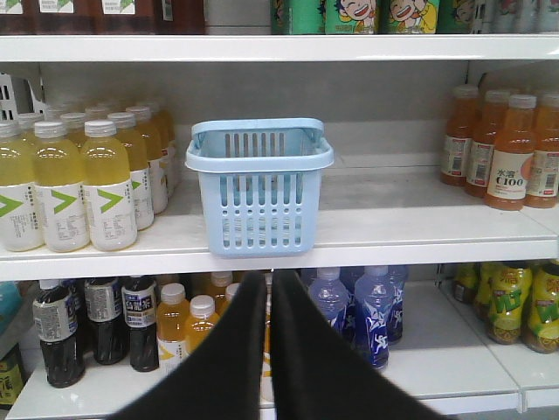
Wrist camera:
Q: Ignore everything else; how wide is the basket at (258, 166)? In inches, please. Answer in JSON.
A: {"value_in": 6.2}
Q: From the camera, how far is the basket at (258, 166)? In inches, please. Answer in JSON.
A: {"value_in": 21.3}
